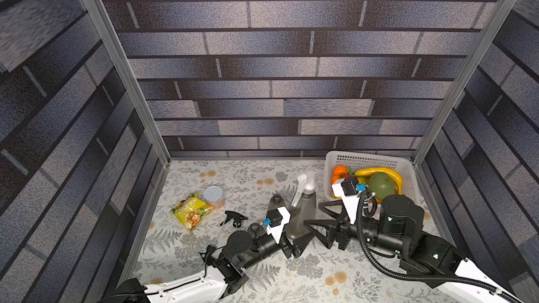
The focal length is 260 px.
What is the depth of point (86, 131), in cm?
75.9
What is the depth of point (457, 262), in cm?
46.1
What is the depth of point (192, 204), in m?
1.018
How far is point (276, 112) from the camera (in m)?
1.091
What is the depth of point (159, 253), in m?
0.941
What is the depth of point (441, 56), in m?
0.915
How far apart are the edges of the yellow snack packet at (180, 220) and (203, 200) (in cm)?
11.1
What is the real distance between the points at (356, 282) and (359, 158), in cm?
50.2
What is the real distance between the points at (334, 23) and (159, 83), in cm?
65.6
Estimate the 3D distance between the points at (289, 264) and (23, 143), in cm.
77.7
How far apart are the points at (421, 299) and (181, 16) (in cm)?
117.1
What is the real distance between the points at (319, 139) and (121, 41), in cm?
82.5
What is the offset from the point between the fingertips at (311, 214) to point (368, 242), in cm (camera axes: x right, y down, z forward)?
10.7, 4.7, -8.6
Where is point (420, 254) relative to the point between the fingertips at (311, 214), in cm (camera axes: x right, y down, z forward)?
17.8, 5.5, -14.7
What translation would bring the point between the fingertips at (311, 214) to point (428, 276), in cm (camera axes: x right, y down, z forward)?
18.6, 9.0, -16.2
